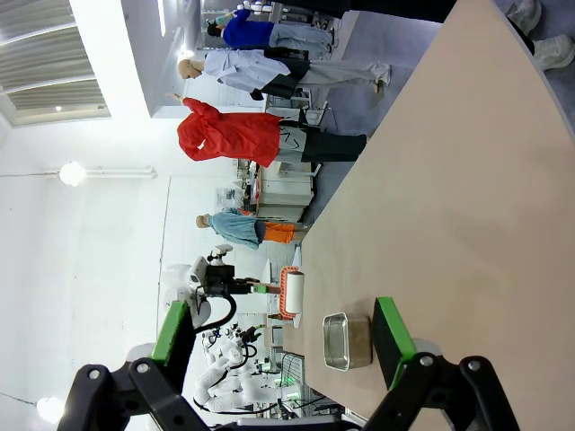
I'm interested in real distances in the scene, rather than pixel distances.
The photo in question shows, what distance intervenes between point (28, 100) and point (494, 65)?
496.3 cm

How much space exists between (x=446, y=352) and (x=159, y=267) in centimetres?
471.3

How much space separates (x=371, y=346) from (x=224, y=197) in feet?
16.315

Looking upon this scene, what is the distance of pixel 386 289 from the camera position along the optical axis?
0.584 m

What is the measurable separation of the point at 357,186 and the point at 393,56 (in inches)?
76.13

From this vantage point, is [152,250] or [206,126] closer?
[206,126]

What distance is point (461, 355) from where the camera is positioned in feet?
1.160

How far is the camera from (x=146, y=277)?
4.438 meters

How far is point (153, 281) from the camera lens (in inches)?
175.13

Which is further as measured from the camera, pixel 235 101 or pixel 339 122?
pixel 235 101

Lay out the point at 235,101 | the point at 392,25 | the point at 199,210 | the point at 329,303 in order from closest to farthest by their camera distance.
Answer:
the point at 329,303 < the point at 392,25 < the point at 235,101 < the point at 199,210

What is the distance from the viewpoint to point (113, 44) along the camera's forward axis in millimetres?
2599

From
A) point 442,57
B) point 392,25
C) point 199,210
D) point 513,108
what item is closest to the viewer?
point 513,108

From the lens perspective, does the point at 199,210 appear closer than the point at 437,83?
No

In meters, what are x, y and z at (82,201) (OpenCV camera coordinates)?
(-3.249, -0.310, 4.402)

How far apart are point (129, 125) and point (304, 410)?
12.576 ft

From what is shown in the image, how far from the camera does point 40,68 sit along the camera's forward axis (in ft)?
9.316

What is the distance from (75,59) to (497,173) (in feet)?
13.842

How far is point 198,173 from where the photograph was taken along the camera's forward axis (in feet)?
17.014

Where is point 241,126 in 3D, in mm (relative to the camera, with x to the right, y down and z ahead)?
(-368, -729, 2412)

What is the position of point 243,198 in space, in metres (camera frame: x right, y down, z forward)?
(-0.772, -0.382, 5.512)

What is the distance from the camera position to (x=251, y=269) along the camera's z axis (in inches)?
200.56

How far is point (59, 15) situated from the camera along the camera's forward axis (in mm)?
2311
